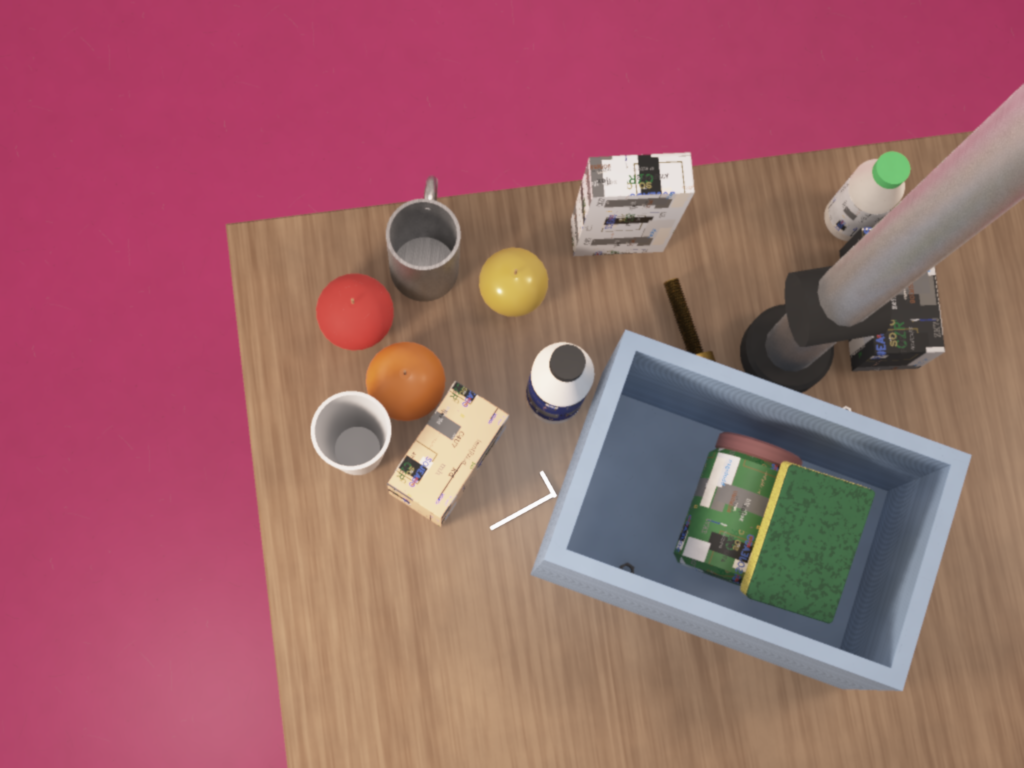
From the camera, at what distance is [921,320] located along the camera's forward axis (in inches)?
50.51

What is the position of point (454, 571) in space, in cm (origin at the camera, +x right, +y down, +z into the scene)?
(-5.2, 17.0, 128.8)

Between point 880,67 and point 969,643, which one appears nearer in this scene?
point 969,643

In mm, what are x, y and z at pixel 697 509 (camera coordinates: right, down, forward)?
(156, 106, 1196)

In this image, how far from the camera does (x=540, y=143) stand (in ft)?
7.594

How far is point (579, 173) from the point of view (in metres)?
2.308

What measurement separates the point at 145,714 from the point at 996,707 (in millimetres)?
1289

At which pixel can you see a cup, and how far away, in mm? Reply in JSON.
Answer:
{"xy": [351, 432], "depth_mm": 1305}

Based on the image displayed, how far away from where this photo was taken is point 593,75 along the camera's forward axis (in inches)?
92.27

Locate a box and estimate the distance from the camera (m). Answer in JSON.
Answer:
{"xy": [631, 203], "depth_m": 1.210}

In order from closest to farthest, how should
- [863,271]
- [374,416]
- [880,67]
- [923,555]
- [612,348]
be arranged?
[863,271], [923,555], [374,416], [612,348], [880,67]

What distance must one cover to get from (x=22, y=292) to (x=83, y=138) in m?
0.268

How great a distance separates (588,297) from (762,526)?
30.1 cm

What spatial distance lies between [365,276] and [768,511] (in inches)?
16.42

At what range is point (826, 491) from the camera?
1144 millimetres

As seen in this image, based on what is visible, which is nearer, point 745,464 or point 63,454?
point 745,464

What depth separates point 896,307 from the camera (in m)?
1.284

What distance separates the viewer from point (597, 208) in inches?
47.92

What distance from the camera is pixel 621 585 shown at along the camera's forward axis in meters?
1.124
